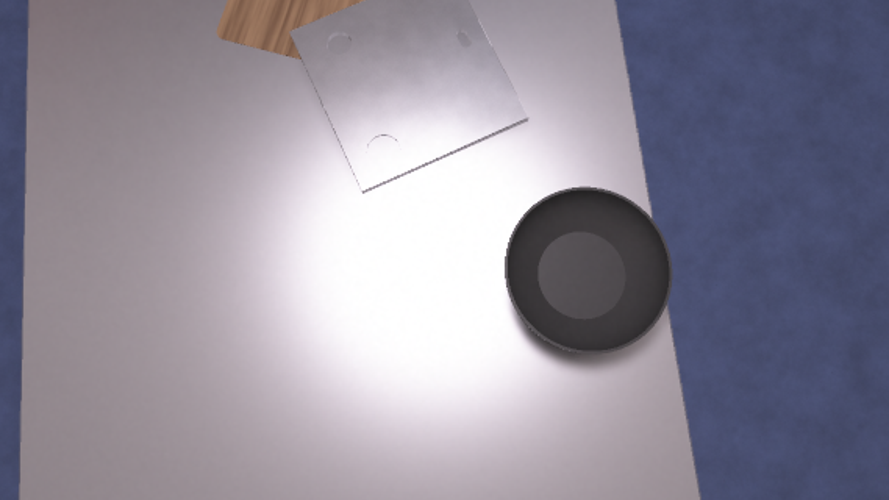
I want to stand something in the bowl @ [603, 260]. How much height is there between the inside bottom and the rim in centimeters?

3.5

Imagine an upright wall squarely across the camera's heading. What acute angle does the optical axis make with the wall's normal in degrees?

80

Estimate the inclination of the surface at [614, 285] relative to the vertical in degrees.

90

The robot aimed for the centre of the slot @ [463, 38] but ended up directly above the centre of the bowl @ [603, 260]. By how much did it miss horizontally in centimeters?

24.1

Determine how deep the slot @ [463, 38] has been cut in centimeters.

0.8

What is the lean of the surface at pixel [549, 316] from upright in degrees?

58

